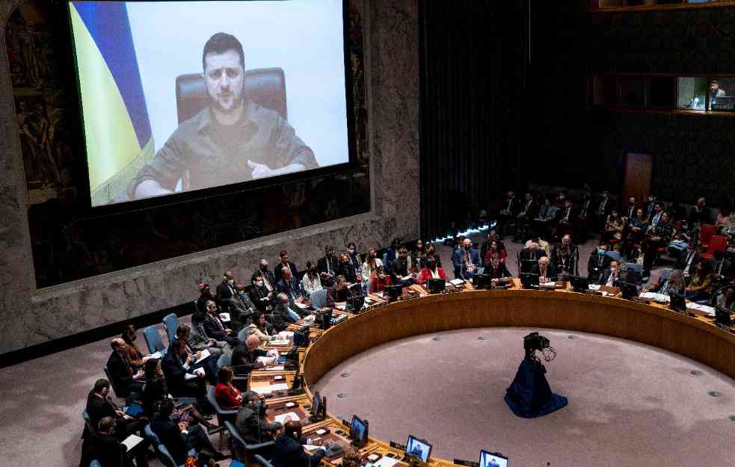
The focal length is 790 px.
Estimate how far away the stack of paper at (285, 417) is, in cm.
846.1
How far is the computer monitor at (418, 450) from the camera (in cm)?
756.6
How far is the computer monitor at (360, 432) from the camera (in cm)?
795.7
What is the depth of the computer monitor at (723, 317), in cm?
1077.3
